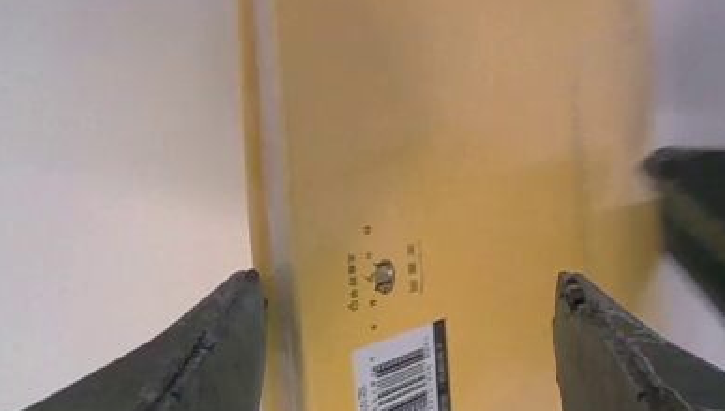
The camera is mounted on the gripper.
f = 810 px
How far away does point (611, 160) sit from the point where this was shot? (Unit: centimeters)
28.2 cm

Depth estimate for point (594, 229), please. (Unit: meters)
0.264 m

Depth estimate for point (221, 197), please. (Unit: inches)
9.8 in

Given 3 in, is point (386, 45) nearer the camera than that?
no

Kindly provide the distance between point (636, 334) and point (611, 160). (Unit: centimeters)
18.6 cm

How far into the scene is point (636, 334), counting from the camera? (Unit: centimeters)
10.7 cm

